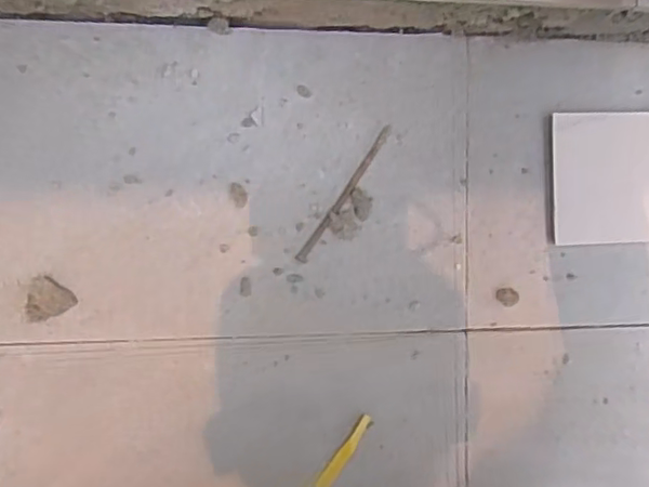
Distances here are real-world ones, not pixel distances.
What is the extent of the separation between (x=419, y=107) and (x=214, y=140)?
135mm

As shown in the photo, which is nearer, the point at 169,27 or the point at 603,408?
the point at 169,27

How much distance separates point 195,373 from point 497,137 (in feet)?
0.821

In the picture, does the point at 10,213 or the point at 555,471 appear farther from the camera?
the point at 555,471

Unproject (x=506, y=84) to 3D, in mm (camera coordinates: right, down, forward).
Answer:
(121, -105, 440)

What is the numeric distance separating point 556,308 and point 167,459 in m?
0.274

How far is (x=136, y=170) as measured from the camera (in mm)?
408

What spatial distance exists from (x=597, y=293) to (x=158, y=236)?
296 millimetres

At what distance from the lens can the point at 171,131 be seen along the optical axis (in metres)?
0.410

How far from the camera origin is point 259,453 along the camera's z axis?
0.425 m

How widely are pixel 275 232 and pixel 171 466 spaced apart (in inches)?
6.40

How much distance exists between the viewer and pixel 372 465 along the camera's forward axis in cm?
43.4

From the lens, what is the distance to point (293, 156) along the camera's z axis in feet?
1.394

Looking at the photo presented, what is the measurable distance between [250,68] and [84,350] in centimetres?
20.3

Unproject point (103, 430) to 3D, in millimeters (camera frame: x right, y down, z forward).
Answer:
(-137, 116, 409)

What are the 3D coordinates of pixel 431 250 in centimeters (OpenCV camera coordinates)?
(7.1, 0.5, 43.9)

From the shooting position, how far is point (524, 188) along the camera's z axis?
0.444 meters

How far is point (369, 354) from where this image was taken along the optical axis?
0.433 meters

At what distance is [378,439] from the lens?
0.435 m

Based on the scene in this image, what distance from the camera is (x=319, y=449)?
0.428 meters

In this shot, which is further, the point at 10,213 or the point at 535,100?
the point at 535,100
